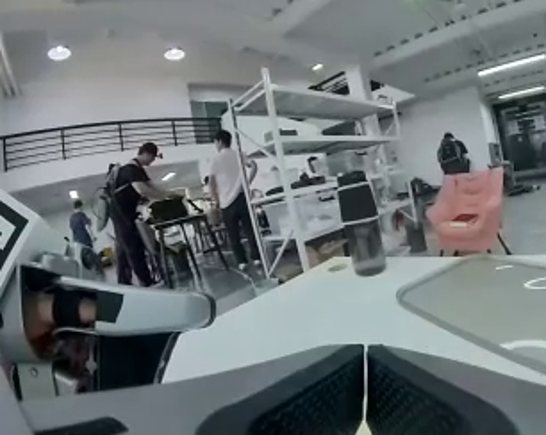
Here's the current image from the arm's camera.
Question: What's the depth to the spot at 370,195 (meters)? Format: JSON
Answer: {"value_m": 0.60}

Question: What's the depth to the spot at 443,286 (meters)? Format: JSON
Answer: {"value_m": 0.43}

Question: What's the depth to the spot at 450,16 (meters)? Format: JSON
Answer: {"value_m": 2.47}

Question: What's the depth to the spot at 438,232 (meters)? Format: JSON
Answer: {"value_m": 1.97}

Question: What's the depth to the spot at 457,179 (meters)? Format: JSON
Answer: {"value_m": 2.22}

Question: What's the depth to the spot at 448,188 (meters)? Format: JSON
Answer: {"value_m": 2.24}

Question: How far away from the viewer does the spot at 443,239 sit (meters)? Format: JSON
Answer: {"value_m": 1.93}

